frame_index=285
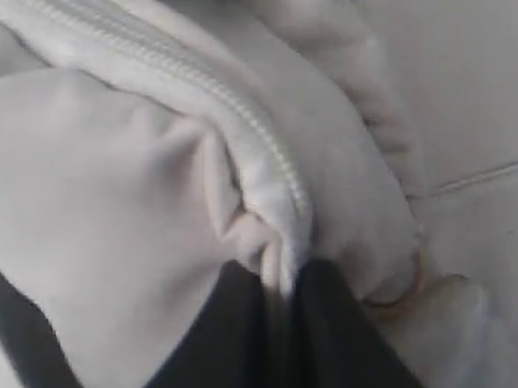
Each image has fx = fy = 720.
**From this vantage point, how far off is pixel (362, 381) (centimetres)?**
Depth: 8.3 cm.

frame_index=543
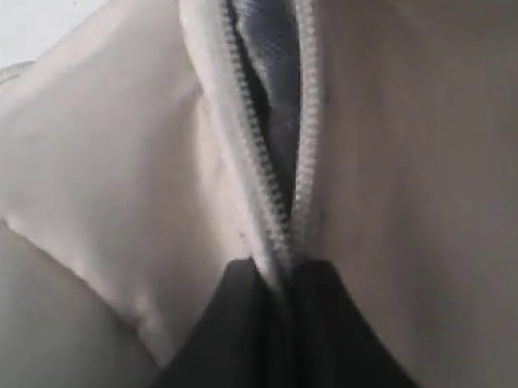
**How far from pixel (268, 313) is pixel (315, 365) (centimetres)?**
That's roughly 1.6 cm.

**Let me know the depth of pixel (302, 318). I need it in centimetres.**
Pixel (302, 318) sits about 9.8 cm away.

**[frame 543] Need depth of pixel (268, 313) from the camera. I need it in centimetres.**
10.2 cm.

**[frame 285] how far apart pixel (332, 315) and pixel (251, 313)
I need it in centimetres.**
My estimate is 1.1 cm.

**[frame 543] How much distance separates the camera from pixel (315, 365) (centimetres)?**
8.7 cm or so.

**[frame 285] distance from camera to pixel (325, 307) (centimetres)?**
It's about 9.9 cm away.

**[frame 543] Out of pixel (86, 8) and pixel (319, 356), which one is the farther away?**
I think pixel (86, 8).

